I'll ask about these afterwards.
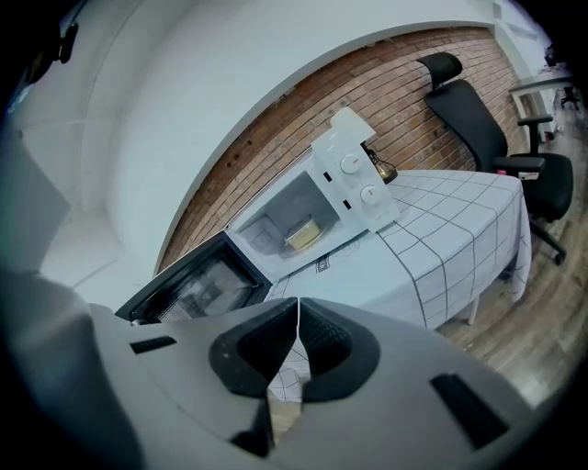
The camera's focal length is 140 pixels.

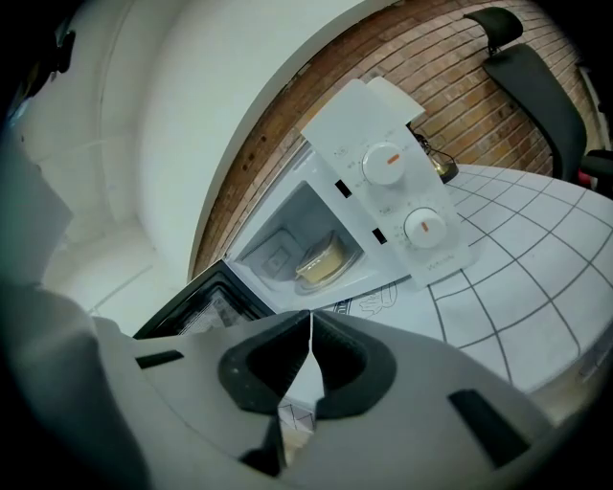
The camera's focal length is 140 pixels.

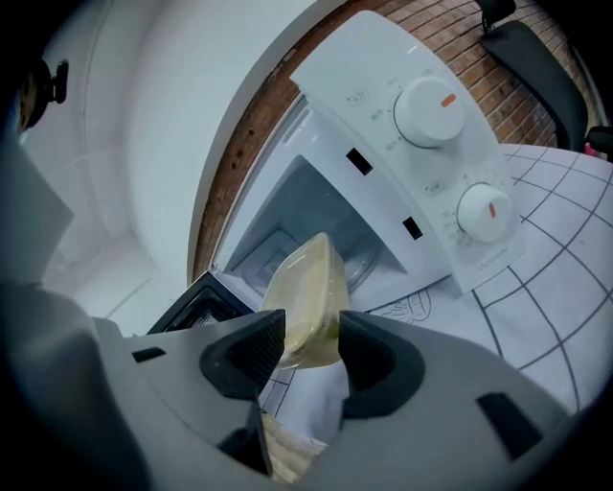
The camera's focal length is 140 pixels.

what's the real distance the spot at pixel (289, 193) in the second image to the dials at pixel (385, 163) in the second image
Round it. ~13 cm
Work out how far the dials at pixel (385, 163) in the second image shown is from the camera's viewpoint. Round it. ~11 cm
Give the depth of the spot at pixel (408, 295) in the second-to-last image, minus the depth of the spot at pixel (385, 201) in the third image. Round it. 7 cm
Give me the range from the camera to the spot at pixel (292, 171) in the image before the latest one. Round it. ~18 cm
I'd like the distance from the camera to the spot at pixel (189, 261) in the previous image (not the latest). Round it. ~127 cm
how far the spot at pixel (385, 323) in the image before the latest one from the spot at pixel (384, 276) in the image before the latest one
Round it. ~7 cm
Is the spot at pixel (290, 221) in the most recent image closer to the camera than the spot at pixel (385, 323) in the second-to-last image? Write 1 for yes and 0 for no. 0
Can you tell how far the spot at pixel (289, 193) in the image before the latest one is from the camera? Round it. ~20 cm
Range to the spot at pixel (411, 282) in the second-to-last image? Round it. ~20 cm
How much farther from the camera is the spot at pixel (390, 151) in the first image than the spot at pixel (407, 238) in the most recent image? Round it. 46 cm
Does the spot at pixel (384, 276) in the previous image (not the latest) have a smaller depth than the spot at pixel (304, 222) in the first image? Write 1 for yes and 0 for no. 1
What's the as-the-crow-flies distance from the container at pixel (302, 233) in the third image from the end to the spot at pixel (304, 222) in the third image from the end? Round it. ~5 cm
